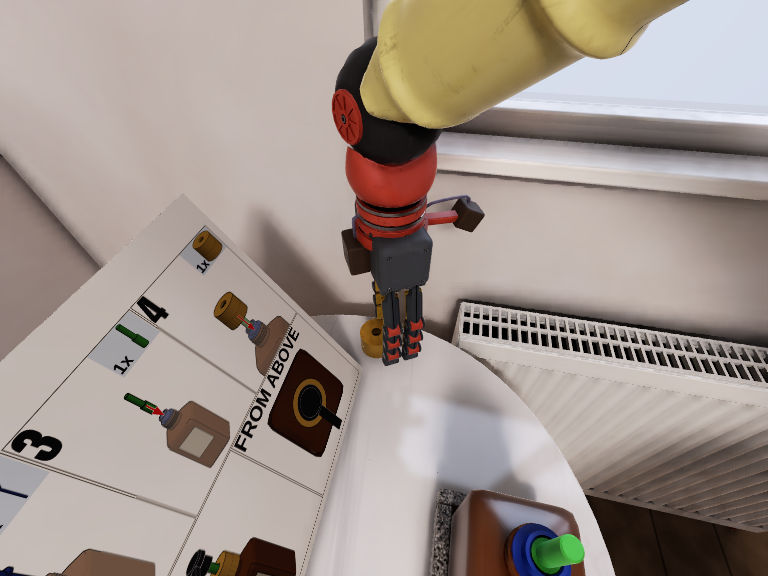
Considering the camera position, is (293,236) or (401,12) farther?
(293,236)

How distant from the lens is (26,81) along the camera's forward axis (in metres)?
0.46

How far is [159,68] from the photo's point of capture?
0.41m

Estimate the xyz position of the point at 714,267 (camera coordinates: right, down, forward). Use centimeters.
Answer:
(42.6, -2.6, 44.2)

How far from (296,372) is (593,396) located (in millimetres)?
466

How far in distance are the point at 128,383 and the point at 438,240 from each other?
15.56 inches

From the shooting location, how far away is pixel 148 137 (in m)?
0.48

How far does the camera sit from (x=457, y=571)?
26.7 cm

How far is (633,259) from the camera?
459 mm

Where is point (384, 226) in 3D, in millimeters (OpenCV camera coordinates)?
(0, -53, 293)

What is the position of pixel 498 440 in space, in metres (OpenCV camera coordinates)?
(0.138, 0.184, 0.414)

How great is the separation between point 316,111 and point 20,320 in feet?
2.24

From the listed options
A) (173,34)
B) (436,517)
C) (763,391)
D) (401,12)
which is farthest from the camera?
(763,391)

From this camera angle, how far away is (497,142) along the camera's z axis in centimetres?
39.5

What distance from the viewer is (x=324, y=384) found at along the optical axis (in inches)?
15.95

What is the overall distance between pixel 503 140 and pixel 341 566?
48.4 centimetres

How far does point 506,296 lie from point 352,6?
43.3 cm

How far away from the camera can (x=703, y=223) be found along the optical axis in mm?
403

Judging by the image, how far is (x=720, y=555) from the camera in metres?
0.90

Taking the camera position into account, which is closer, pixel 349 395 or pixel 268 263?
pixel 349 395

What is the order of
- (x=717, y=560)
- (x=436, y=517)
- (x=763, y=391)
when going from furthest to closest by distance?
(x=717, y=560) > (x=763, y=391) > (x=436, y=517)

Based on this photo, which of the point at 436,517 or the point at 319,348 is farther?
the point at 319,348

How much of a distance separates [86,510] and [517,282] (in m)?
0.53
